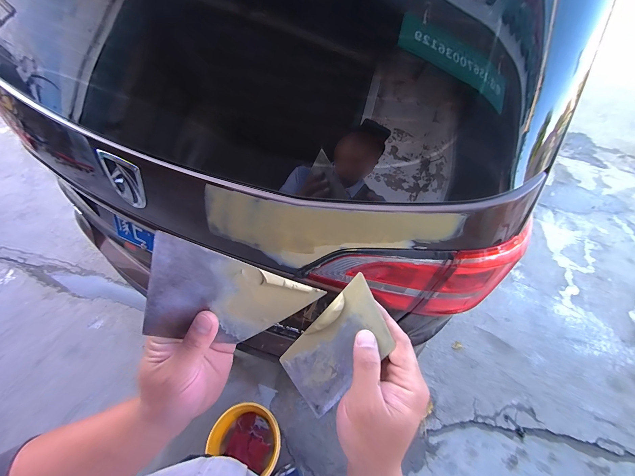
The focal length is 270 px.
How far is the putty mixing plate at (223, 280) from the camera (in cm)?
25.1
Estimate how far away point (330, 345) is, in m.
0.274
